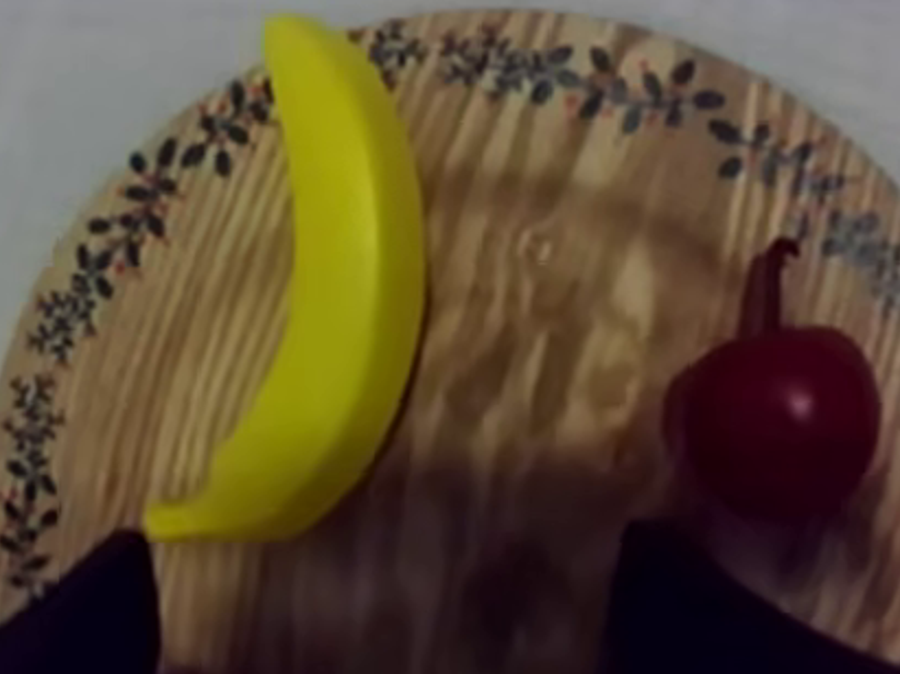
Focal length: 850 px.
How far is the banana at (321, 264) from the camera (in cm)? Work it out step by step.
Physical span: about 14.1 cm
Endpoints: (255, 537), (371, 65)
Span in pixels = sqrt((371 - 255)^2 + (537 - 65)^2) = 486 px
Depth = focal length * physical span / span in pixels = 850 * 14.1 / 486 = 24.7 cm
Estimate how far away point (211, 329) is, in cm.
26.6
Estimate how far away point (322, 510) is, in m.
0.238
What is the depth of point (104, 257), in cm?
27.3
